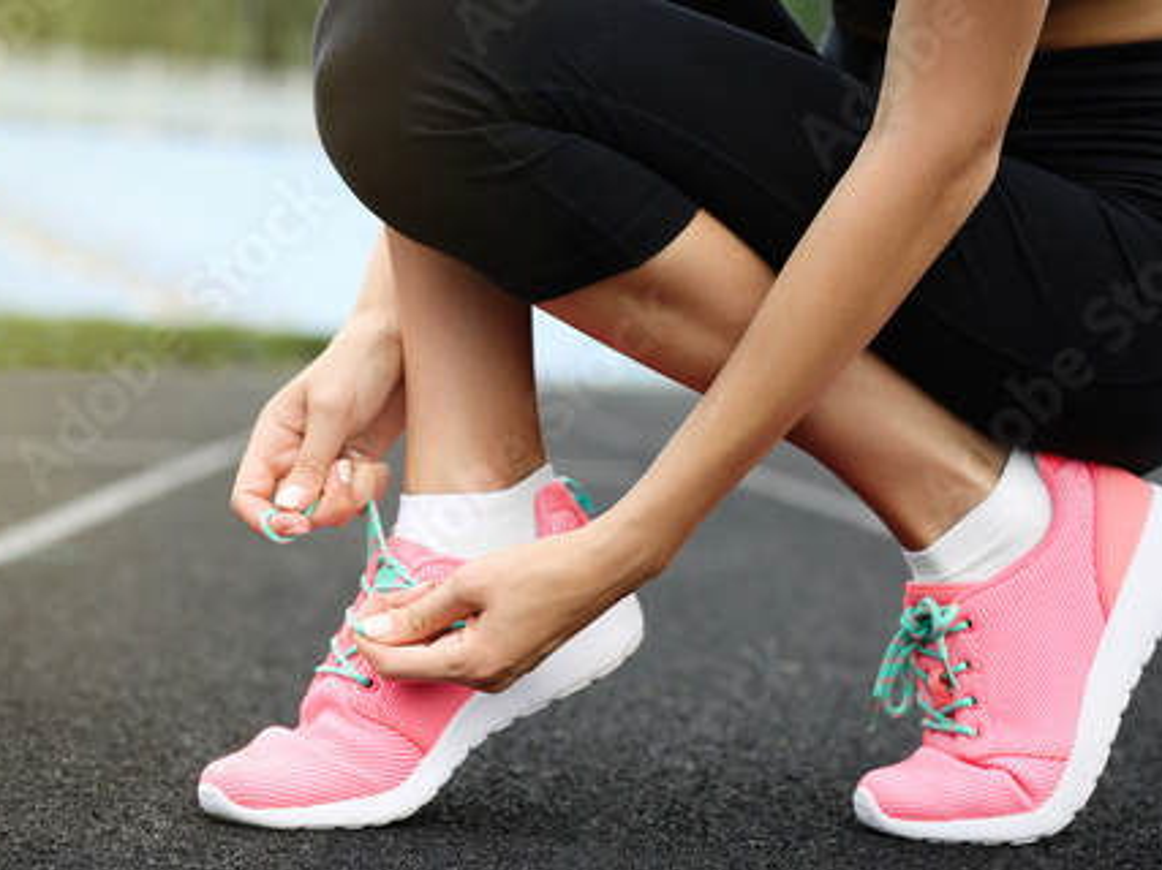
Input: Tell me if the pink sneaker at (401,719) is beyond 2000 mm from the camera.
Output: No
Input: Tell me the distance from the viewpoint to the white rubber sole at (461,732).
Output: Approximately 1138 mm
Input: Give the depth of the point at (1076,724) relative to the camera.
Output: Approximately 1121 mm
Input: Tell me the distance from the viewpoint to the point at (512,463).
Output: Approximately 1168 mm
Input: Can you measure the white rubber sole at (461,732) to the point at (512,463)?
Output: Approximately 144 mm
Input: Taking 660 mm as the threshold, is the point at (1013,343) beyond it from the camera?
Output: Yes
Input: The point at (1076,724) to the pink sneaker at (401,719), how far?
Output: Approximately 341 mm
